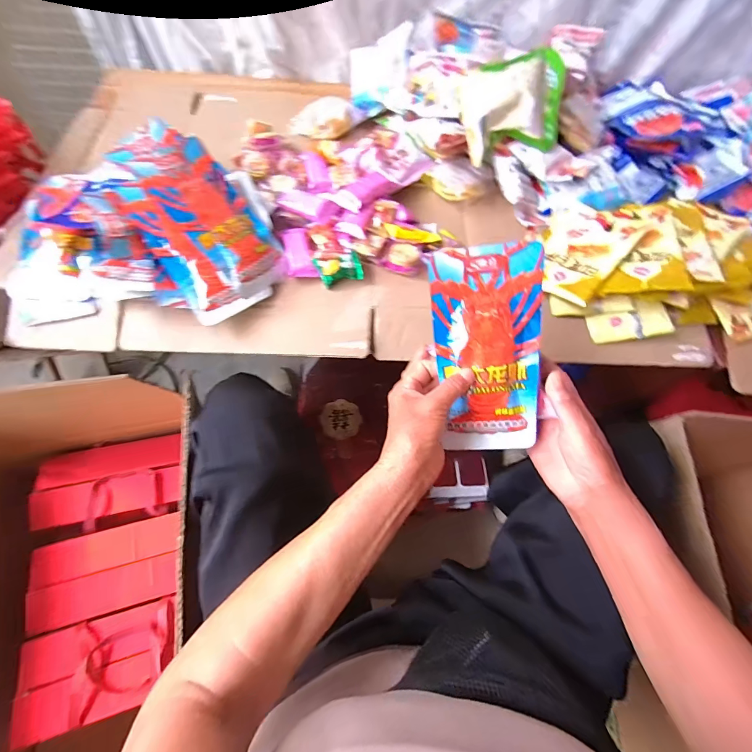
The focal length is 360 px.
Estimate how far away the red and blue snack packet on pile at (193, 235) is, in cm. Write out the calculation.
Opposite edges: (138, 131), (249, 306)
Actual span ≈ 26.1 cm
Span in the image = √((249 − 138)² + (306 − 131)²) = 207 px
Depth = focal length × actual span / span in the image = 360 × 26.1 / 207 = 45.4 cm
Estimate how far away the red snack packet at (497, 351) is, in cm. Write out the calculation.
Opposite edges: (485, 244), (485, 450)
Actual span ≈ 19.8 cm
Span in the image = 450 − 244 = 206 px
Depth = focal length × actual span / span in the image = 360 × 19.8 / 206 = 34.6 cm
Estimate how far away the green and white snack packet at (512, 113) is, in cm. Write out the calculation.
Opposite edges: (542, 46), (542, 151)
Actual span ≈ 14.8 cm
Span in the image = 151 − 46 = 105 px
Depth = focal length × actual span / span in the image = 360 × 14.8 / 105 = 50.7 cm
